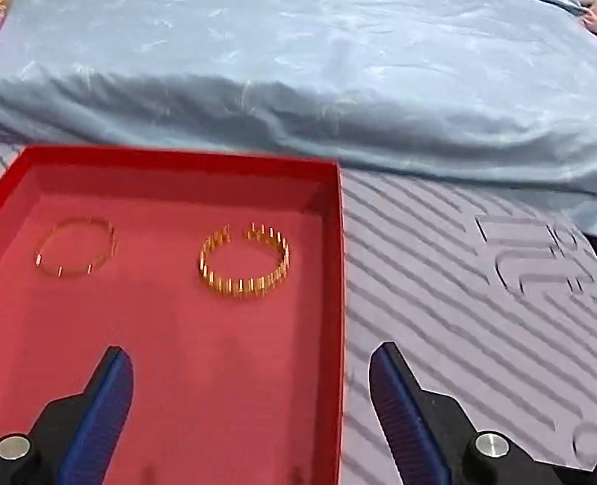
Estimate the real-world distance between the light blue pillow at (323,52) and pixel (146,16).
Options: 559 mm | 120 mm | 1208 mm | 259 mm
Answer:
259 mm
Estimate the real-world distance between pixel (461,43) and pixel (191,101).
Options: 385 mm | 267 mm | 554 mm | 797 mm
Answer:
385 mm
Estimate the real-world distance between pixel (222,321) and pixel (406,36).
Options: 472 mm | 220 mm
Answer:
472 mm
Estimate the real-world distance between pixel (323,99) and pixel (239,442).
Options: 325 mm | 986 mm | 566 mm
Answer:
325 mm
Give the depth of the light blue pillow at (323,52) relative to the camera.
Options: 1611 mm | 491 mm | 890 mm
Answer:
491 mm
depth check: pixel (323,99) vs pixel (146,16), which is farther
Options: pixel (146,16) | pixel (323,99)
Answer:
pixel (146,16)
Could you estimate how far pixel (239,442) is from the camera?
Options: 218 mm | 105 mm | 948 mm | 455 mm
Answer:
218 mm
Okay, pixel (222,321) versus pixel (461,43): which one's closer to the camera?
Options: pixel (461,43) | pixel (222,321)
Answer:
pixel (222,321)
